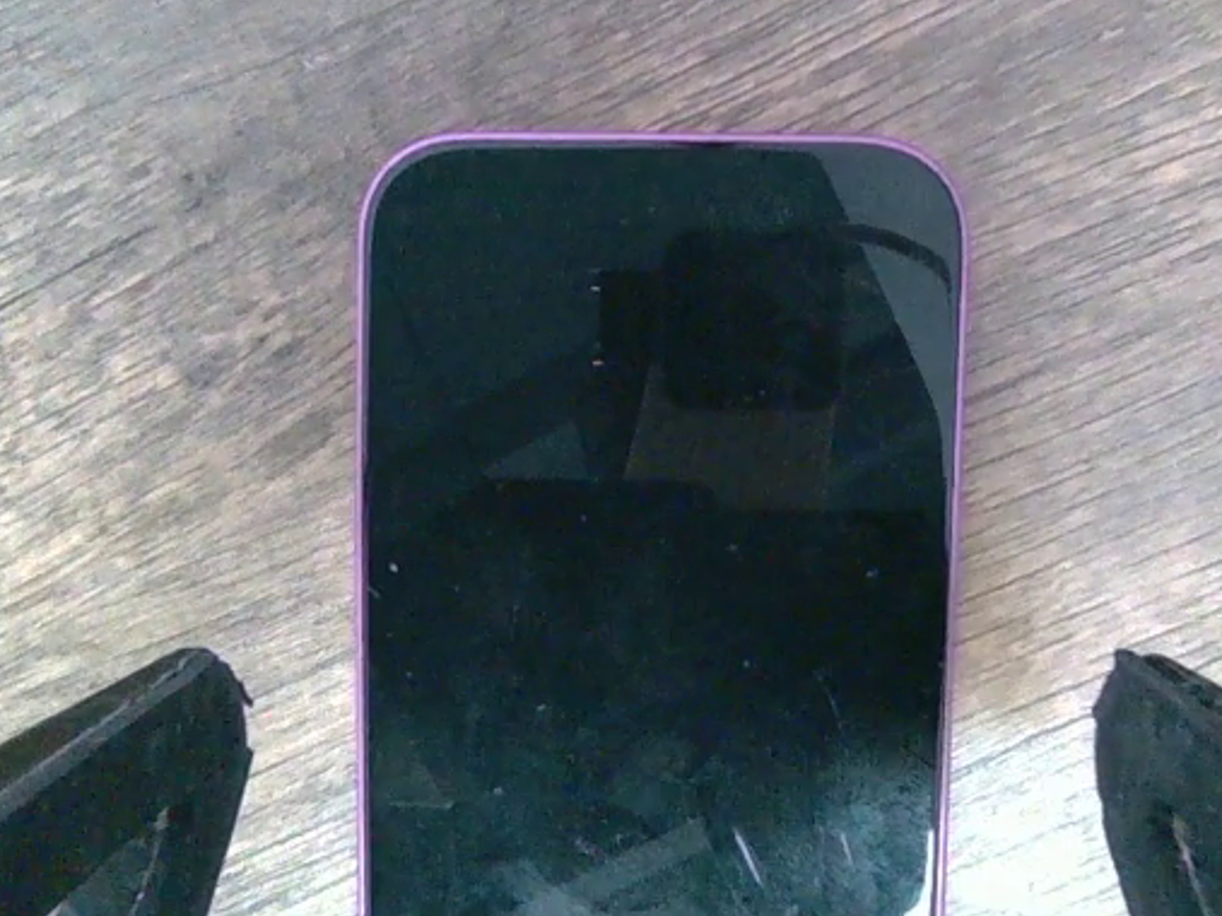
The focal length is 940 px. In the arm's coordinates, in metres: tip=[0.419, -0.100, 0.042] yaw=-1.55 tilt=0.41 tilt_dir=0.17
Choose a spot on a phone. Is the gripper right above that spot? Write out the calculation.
Phone: at (659, 565)
Spot straight below the gripper: (677, 653)
Error right in the picture ≈ -0.002 m
Error up in the picture ≈ 0.011 m
Picture right, in the arm's axes = (cos(yaw), sin(yaw)) = (cos(-1.55), sin(-1.55)) = (0.021, -1.000)
Picture up, in the arm's axes = (-sin(yaw), cos(yaw)) = (1.000, 0.021)
Move = error right × picture right + error up × picture up = -0.002 × (0.021, -1.000) + 0.011 × (1.000, 0.021) = (0.011, 0.002) m
New position = tip + move = (0.419, -0.100) + (0.011, 0.002) = (0.430, -0.098) m
Distance to move = √(0.011² + 0.002²) = 0.011 m
Lined up (within 0.02 m)? 0.011 < 0.02, so yes
